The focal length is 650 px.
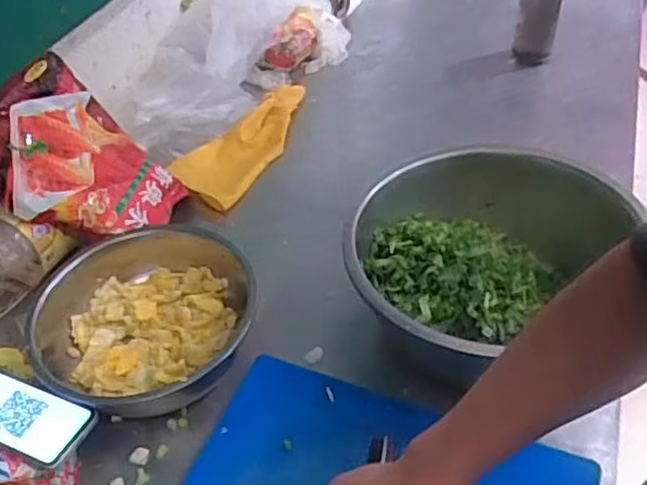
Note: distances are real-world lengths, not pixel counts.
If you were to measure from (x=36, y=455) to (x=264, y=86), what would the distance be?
0.76 meters

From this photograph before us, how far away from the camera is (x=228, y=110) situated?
3.392ft

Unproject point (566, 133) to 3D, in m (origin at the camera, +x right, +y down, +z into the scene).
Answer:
(0.378, -0.170, 1.048)

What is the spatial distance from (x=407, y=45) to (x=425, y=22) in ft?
0.30

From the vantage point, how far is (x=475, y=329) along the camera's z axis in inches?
27.79

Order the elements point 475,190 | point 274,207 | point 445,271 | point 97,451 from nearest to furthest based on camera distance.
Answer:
point 97,451, point 445,271, point 475,190, point 274,207

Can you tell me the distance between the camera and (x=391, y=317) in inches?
24.74

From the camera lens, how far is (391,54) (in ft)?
4.15

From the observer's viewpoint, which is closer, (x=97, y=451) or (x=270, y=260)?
(x=97, y=451)

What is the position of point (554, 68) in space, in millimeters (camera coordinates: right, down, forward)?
(400, -304, 1165)

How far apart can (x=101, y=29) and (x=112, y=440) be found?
0.64 m

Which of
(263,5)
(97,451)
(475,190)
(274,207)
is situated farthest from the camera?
(263,5)

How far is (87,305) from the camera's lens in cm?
80.2

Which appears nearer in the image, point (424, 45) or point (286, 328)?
point (286, 328)

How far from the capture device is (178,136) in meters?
0.99

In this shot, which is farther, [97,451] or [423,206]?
[423,206]

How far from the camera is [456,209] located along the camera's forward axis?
33.28 inches

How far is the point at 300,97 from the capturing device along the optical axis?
1135 mm

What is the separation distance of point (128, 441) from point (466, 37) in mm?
973

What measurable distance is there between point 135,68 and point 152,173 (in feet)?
1.02

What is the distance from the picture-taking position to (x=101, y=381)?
0.72 meters

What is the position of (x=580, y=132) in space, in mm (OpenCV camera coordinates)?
(400, -171, 1048)

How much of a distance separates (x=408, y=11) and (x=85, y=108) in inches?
29.57
